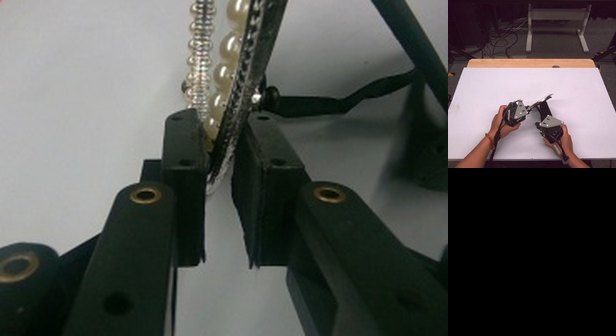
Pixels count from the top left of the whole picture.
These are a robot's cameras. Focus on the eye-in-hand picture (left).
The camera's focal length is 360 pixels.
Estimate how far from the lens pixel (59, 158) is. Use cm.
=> 20.1 cm
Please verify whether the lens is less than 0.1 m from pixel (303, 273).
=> yes
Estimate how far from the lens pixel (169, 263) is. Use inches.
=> 2.4 in
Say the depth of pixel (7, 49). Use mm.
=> 276 mm
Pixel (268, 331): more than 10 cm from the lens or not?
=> yes
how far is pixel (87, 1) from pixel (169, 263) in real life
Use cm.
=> 28.9 cm
